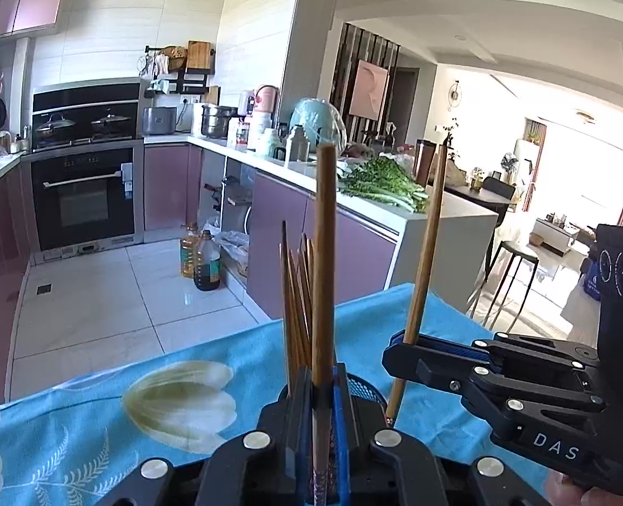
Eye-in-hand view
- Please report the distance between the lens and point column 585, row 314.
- 2.52 metres or so.
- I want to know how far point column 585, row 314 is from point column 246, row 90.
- I'd say 3.63 metres.
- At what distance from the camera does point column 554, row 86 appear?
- Roughly 2.83 metres from the viewpoint.
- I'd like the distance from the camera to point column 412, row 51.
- Point column 412, row 51 sits about 3.59 metres away.
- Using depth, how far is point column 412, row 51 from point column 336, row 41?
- Roughly 1.26 metres.
